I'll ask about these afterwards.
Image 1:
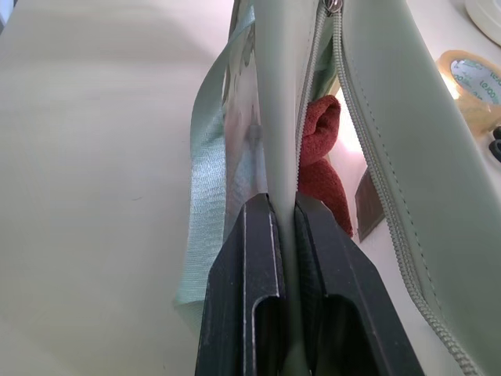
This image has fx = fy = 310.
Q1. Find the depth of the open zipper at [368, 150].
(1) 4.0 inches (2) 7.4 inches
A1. 1

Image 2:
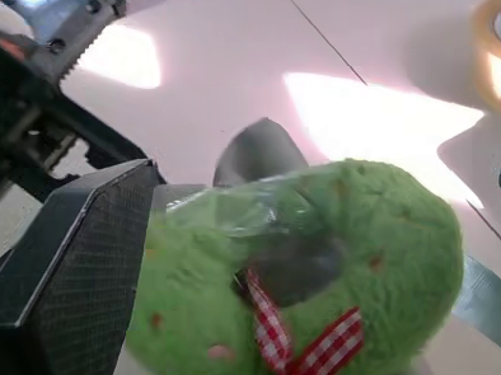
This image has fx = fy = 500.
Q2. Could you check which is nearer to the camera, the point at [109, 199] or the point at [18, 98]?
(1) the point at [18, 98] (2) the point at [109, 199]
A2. 2

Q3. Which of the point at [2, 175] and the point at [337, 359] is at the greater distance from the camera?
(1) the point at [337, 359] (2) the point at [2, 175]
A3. 2

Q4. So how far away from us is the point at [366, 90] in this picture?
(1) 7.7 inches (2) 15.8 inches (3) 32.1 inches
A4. 2

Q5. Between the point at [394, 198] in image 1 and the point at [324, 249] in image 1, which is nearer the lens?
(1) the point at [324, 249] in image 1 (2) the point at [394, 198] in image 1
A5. 1

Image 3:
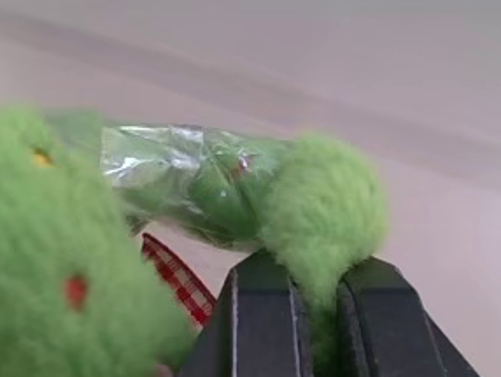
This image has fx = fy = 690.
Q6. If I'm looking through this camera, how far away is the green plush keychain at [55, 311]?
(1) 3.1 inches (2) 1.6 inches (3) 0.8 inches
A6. 1

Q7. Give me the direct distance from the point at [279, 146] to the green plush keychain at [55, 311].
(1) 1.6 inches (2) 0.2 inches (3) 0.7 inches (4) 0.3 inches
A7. 1

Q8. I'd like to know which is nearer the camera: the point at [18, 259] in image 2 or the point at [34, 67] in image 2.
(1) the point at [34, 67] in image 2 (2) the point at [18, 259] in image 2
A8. 2

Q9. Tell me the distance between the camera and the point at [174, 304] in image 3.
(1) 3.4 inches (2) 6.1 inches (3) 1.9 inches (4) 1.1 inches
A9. 1

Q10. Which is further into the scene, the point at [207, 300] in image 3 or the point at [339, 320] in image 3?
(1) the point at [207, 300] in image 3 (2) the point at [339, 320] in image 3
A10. 1

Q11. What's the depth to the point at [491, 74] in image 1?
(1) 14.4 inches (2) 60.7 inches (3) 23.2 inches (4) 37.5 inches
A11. 1

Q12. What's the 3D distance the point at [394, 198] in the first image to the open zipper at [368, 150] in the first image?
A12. 0.7 inches

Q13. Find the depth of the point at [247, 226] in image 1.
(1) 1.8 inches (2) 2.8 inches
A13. 2

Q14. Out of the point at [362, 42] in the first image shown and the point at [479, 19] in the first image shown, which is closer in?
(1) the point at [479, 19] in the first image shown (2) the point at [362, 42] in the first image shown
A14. 2

